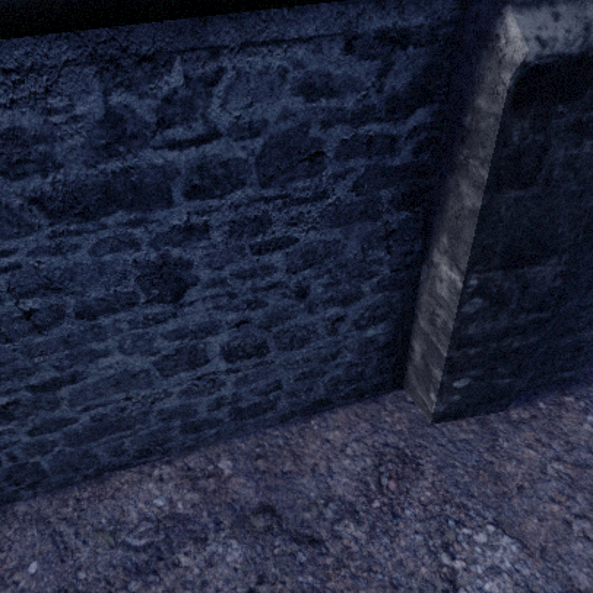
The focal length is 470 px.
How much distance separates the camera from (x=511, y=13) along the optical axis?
1.79m

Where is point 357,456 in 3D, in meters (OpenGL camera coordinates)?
(0.39, -1.04, -3.31)

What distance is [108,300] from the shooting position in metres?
2.33

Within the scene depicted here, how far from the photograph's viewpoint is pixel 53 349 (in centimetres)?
242

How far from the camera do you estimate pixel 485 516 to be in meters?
3.03

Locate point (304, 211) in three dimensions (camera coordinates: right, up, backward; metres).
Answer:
(0.04, 0.45, -2.35)

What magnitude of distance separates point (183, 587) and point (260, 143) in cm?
244

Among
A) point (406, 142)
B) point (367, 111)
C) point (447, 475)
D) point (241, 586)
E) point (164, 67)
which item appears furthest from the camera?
point (447, 475)

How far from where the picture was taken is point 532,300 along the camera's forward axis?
280 cm

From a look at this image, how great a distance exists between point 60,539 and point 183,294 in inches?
68.9

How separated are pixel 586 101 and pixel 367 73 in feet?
3.13

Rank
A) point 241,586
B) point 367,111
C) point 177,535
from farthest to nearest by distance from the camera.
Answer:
point 177,535, point 241,586, point 367,111

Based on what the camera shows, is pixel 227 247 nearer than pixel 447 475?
Yes

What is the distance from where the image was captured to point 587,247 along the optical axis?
264 cm

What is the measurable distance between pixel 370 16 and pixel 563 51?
0.79 meters

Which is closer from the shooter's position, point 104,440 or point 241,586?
point 241,586

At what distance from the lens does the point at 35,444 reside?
2.84m

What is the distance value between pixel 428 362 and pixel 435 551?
1053 mm

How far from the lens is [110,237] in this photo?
2105 millimetres

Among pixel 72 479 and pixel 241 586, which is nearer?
pixel 241 586

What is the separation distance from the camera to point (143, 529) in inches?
118

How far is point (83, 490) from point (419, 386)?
2.36 meters

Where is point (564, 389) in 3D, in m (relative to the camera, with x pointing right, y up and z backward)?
(1.97, -0.65, -3.67)
